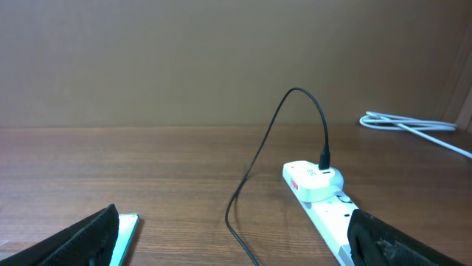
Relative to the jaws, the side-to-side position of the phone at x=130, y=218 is 14.6 centimeters to the left.
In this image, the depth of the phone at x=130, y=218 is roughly 33.3 centimeters.
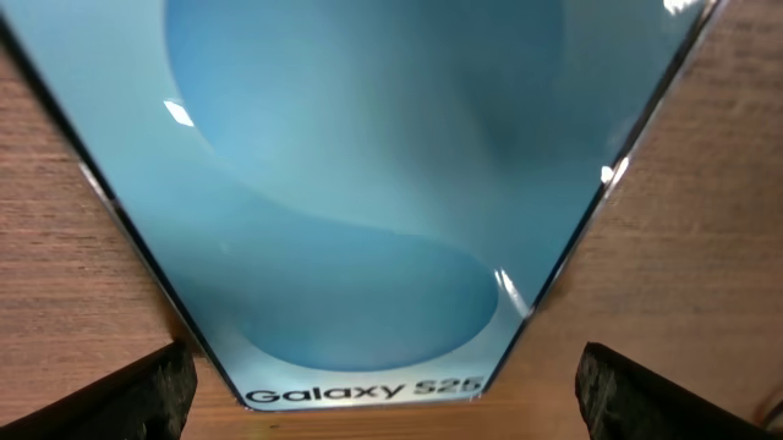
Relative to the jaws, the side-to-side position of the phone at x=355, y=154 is 0.4 centimeters to the left.
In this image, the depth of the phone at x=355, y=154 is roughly 5.8 centimeters.
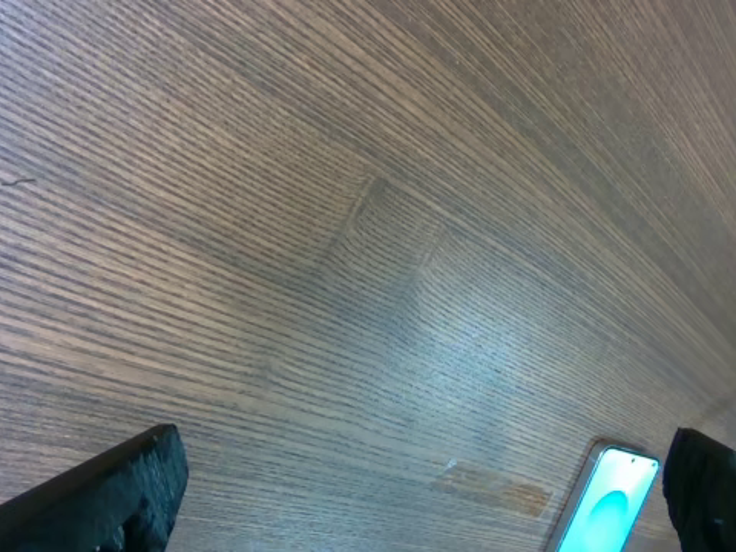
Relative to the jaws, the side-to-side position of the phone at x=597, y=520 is 9.9 centimeters to the right.
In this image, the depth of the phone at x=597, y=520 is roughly 29.8 centimeters.
